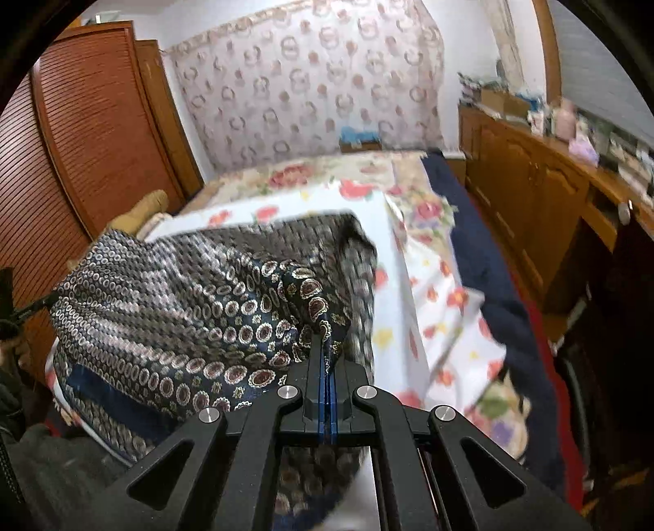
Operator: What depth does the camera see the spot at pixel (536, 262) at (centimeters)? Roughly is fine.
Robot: From the viewpoint of this photo, the spot at pixel (536, 262) is 99 cm away.
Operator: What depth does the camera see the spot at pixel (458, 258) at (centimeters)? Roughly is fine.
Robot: From the viewpoint of this photo, the spot at pixel (458, 258) is 65 cm away.
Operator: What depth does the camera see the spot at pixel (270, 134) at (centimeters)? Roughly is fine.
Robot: From the viewpoint of this photo, the spot at pixel (270, 134) is 199 cm away.
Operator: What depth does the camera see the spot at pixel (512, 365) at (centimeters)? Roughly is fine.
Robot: From the viewpoint of this photo, the spot at pixel (512, 365) is 39 cm away.
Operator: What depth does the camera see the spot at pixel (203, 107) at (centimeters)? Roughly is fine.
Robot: From the viewpoint of this photo, the spot at pixel (203, 107) is 180 cm away.
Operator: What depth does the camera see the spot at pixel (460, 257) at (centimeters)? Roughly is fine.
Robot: From the viewpoint of this photo, the spot at pixel (460, 257) is 65 cm away.
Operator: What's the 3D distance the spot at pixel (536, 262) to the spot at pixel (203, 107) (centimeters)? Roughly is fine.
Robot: distance from the spot at pixel (536, 262) to the spot at pixel (203, 107) is roughly 284 cm
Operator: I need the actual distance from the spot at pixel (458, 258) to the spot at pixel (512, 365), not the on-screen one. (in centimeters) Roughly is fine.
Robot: The spot at pixel (458, 258) and the spot at pixel (512, 365) are 35 cm apart.
